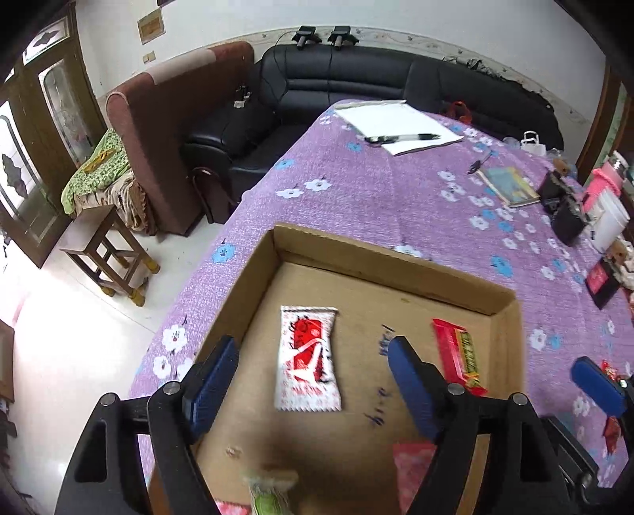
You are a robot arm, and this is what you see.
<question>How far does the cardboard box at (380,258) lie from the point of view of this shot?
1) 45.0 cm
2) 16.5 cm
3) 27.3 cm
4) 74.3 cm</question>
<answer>2) 16.5 cm</answer>
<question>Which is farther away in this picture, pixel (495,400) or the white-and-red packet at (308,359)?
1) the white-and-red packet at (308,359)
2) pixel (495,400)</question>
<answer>1) the white-and-red packet at (308,359)</answer>
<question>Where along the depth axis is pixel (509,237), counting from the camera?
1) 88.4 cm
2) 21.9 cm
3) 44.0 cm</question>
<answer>2) 21.9 cm</answer>
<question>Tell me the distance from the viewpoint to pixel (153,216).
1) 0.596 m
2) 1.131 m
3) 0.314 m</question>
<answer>2) 1.131 m</answer>
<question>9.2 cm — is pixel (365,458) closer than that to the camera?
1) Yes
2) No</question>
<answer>2) No</answer>
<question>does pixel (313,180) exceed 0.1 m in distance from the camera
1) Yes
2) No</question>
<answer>1) Yes</answer>
